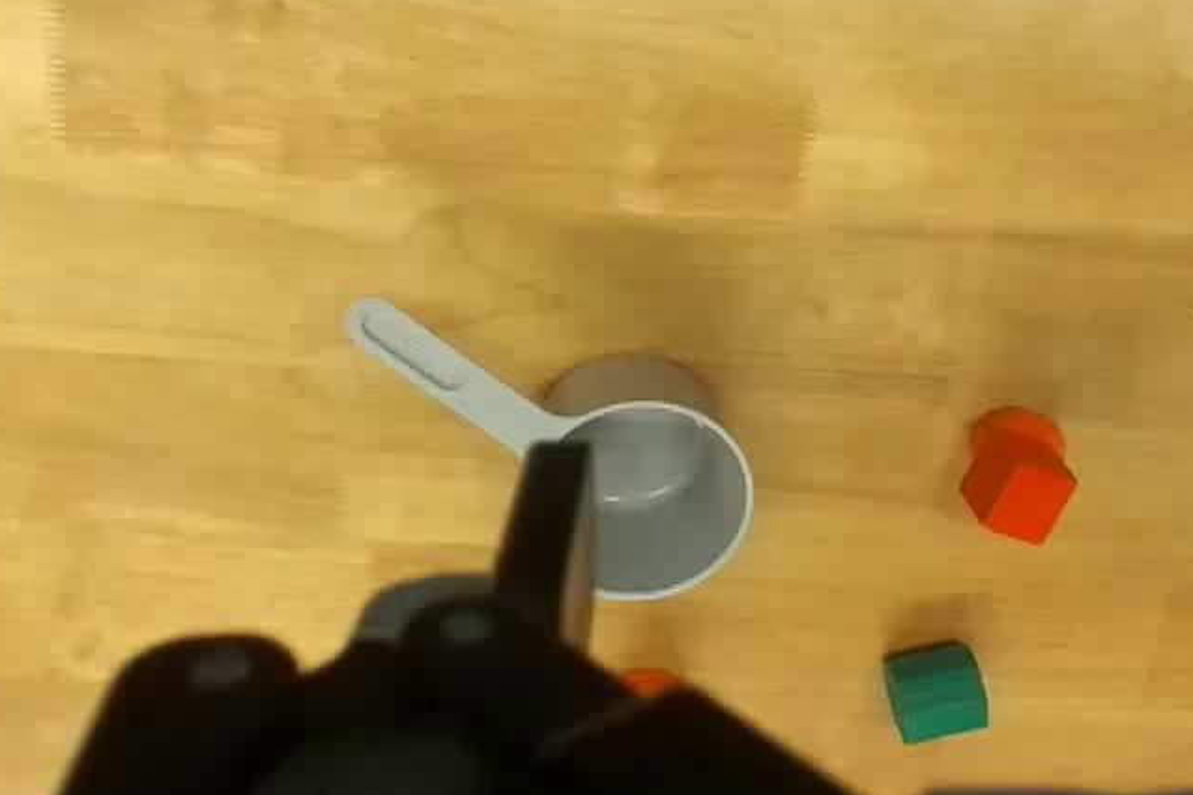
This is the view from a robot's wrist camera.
The green many-sided block is roughly 4.1 centimetres across.
